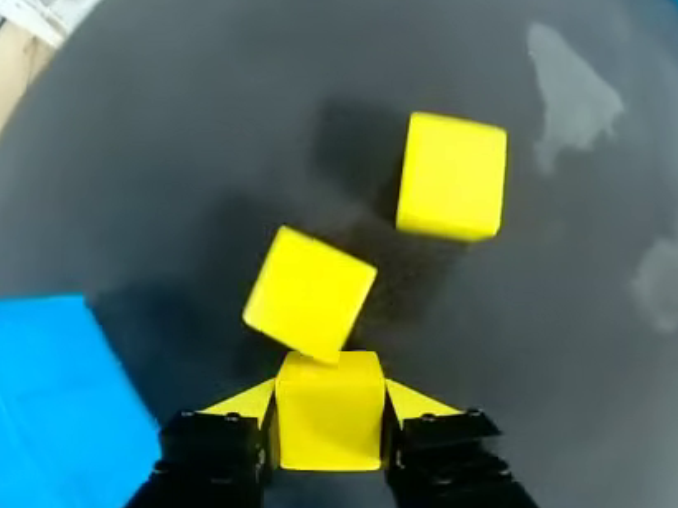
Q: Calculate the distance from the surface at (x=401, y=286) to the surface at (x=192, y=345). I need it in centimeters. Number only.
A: 8.9
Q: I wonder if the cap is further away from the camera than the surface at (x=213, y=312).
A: Not visible.
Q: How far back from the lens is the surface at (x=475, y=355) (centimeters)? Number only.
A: 12.1
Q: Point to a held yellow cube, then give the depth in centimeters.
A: (x=329, y=428), 9.3 cm
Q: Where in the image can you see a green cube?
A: No green cube visible.
